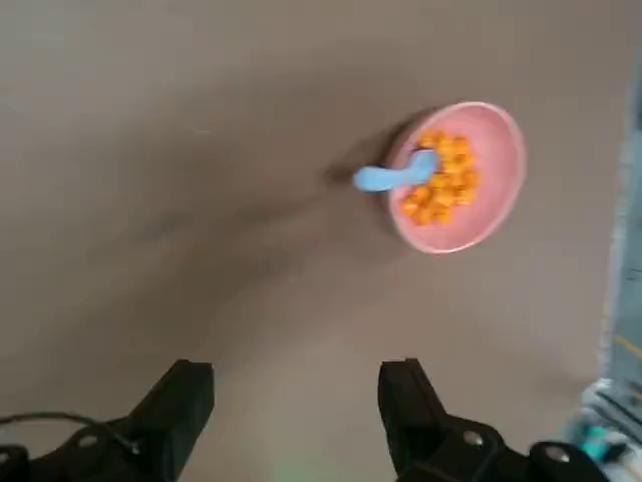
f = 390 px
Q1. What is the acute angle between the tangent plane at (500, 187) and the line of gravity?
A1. 14°

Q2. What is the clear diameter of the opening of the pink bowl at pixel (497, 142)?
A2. 12.6 centimeters

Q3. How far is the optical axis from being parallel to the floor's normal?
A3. 31°

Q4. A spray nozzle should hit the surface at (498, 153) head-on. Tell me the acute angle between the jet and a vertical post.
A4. 71°

